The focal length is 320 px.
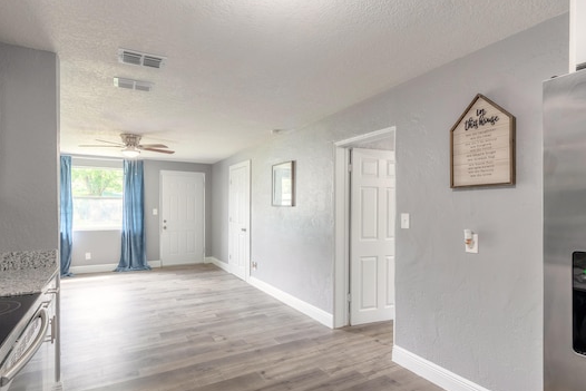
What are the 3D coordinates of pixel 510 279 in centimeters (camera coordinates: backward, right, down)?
(-194, 134, 52)

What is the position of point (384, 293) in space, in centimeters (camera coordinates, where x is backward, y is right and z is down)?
(-378, 110, 117)

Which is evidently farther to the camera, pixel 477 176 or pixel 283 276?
pixel 283 276

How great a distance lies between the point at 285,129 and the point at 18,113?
2.79 meters

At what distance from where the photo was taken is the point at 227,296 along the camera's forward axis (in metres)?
4.75

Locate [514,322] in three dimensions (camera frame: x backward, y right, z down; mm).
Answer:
(-1905, 1346, 774)

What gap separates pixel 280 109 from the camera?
348cm

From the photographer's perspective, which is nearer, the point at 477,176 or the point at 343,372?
the point at 477,176

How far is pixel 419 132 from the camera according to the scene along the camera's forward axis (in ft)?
8.52

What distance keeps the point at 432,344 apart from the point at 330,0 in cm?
244

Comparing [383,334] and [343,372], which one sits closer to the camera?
[343,372]

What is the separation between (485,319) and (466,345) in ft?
0.87

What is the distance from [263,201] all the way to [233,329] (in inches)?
86.5

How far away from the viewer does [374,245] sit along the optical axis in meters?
3.73

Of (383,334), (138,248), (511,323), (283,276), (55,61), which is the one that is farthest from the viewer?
(138,248)

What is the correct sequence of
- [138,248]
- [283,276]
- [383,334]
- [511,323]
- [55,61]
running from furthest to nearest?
[138,248], [283,276], [383,334], [55,61], [511,323]

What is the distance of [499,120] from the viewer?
2.01 meters

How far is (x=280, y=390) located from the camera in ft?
7.63

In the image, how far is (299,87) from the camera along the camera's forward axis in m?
2.85

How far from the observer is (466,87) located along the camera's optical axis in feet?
7.38

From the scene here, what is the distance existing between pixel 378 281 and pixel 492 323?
1.74 m

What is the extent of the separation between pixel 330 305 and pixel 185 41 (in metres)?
2.85

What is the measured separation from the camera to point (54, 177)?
2.26 meters
